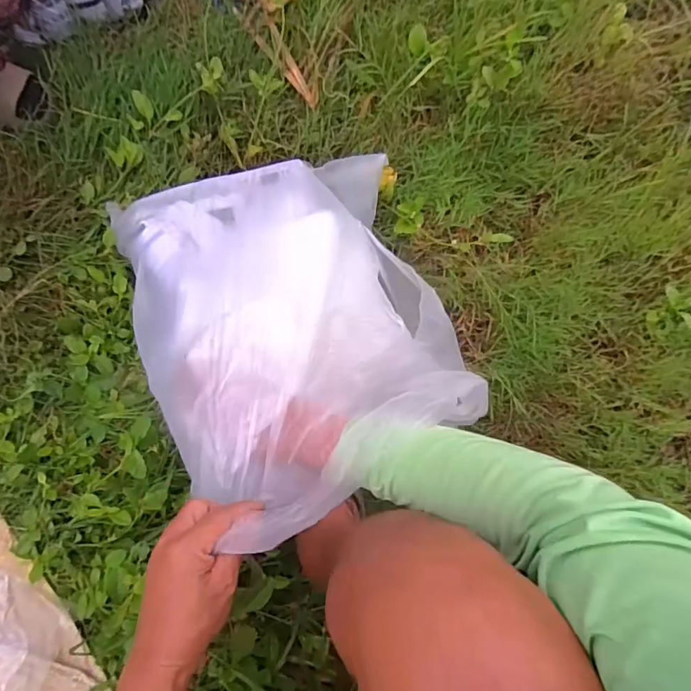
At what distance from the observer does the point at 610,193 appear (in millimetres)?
763

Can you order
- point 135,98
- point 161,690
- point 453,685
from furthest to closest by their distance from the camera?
point 135,98
point 161,690
point 453,685

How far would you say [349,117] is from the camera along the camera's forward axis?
0.812 meters

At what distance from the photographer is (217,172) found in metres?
0.786

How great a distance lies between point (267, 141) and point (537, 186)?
432 mm

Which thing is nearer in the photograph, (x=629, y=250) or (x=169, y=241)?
(x=169, y=241)

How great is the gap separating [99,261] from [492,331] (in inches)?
23.66

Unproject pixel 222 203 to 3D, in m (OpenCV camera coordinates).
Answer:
(-0.187, -0.209, 0.715)

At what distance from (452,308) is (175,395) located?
1.434 feet

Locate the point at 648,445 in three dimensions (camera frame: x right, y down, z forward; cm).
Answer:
(42.2, 14.2, 71.0)

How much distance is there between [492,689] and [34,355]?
68.1 cm

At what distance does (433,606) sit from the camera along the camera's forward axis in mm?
224

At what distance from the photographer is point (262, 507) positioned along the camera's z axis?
0.440m

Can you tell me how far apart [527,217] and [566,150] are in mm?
109

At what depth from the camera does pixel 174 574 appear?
36.7 centimetres

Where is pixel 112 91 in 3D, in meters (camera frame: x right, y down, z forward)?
(-0.380, -0.411, 0.776)

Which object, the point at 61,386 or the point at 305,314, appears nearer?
the point at 305,314

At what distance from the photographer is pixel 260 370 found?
49.0 centimetres

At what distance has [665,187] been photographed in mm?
783

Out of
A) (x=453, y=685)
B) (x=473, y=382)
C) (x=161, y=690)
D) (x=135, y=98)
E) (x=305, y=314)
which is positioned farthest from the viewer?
(x=135, y=98)

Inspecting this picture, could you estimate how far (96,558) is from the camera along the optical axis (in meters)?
0.550

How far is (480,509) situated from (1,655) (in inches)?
23.07

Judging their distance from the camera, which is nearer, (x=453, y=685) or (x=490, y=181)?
(x=453, y=685)
